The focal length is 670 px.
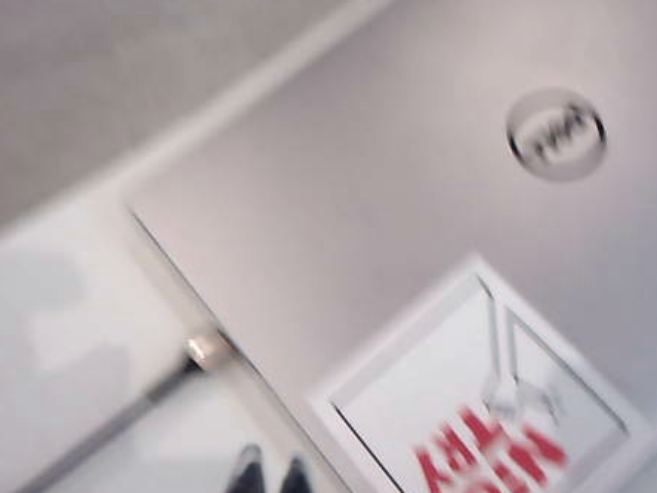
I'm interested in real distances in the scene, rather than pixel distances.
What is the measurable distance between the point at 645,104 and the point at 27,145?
113.9 cm

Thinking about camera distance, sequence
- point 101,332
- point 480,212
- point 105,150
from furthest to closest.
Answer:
point 105,150 → point 101,332 → point 480,212

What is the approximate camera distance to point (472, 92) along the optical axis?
30.4 cm

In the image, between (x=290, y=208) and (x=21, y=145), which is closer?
(x=290, y=208)

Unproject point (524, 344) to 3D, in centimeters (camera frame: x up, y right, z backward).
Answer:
(-3.7, 7.5, -25.9)

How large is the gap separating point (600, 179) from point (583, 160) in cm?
1.1

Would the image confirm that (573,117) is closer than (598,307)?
No

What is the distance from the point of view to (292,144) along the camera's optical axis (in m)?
0.31

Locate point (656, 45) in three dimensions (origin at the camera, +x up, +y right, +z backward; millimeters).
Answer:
(91, 148, -300)

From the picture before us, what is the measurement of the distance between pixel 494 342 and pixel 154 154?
0.19m

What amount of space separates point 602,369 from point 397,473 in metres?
0.09

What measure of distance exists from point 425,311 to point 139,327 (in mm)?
128

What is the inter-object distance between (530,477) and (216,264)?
0.15 meters

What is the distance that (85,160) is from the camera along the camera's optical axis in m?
1.17

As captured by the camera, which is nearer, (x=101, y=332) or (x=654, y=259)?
(x=654, y=259)

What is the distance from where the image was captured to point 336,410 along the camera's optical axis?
260mm

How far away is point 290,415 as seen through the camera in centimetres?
28.0

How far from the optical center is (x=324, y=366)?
267mm

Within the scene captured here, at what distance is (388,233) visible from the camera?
28.4 centimetres

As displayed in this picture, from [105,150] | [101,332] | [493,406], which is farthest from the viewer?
[105,150]

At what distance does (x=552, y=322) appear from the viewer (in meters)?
0.26

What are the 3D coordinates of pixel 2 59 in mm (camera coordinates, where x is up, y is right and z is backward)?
(357, -623, -1284)

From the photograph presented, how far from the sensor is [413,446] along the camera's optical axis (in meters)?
0.25
